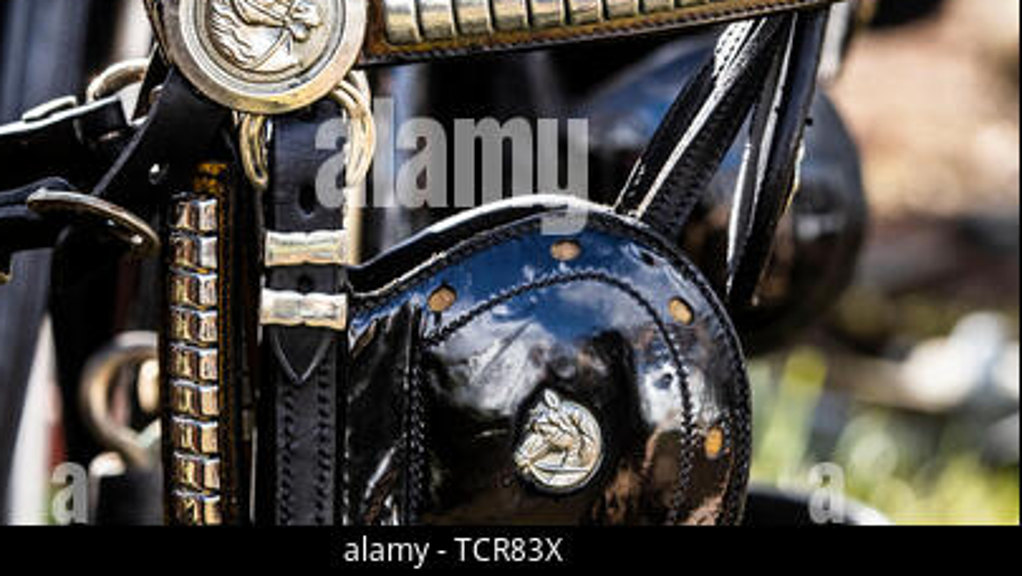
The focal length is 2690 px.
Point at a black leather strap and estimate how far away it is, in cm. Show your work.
Location: (700, 127)
Edge pixels: (644, 221), (770, 18)
Size in pixels = sqrt((770 - 644)**2 + (221 - 18)**2) = 239 px
Actual size ~ 6.7 cm
Distance from the camera = focal length * actual size / size in pixels = 2690 * 6.7 / 239 = 75.4 cm
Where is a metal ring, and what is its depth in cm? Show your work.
Location: (102, 395)
Edge pixels: (114, 450), (122, 334)
Size in pixels = sqrt((122 - 114)**2 + (450 - 334)**2) = 116 px
Actual size ~ 4.1 cm
Distance from the camera = focal length * actual size / size in pixels = 2690 * 4.1 / 116 = 95.1 cm
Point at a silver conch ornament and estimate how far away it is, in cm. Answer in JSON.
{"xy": [266, 11], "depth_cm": 68.9}
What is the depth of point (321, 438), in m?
0.712
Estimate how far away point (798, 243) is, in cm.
110.1
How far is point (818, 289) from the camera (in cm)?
112.5
